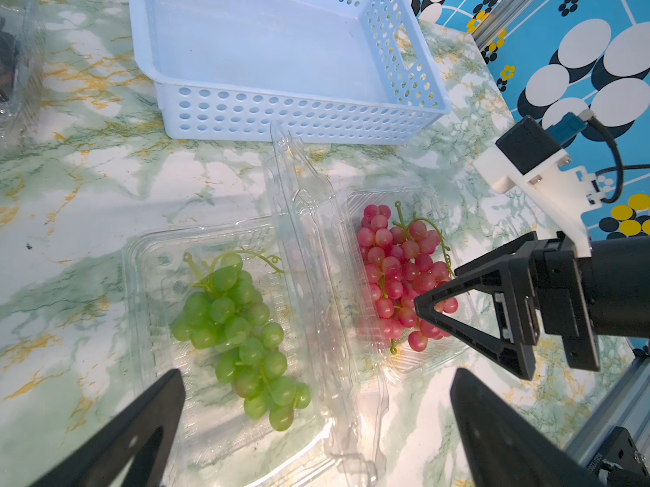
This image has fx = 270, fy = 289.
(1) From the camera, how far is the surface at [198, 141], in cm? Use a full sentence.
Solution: The estimated depth of the surface at [198, 141] from the camera is 27.0 cm.
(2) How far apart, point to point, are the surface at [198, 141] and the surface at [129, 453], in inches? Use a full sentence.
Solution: A string stretched from the surface at [198, 141] to the surface at [129, 453] would measure 10.3 in.
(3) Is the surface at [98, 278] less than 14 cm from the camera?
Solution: no
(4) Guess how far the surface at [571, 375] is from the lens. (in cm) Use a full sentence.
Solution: Measured from the camera, the surface at [571, 375] is 43.1 cm away.
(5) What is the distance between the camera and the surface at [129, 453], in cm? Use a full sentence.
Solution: Along the camera's viewing axis, the surface at [129, 453] is 7.4 cm out.
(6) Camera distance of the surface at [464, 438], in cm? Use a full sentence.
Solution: From where the picture was taken, the surface at [464, 438] is about 9.1 cm away.
